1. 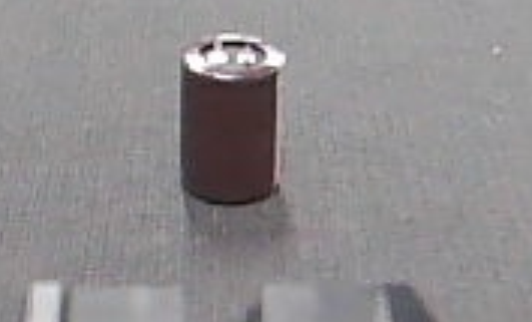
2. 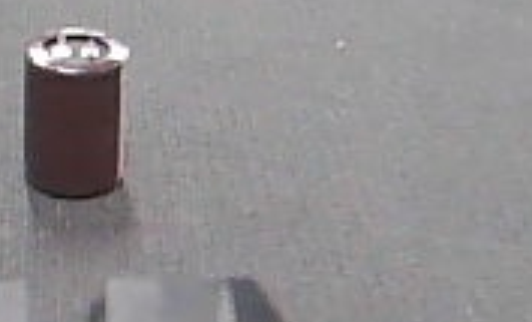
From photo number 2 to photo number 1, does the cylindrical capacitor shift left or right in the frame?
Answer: right
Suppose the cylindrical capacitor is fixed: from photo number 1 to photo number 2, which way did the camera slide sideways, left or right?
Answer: right
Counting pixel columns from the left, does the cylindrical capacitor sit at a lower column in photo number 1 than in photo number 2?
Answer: no
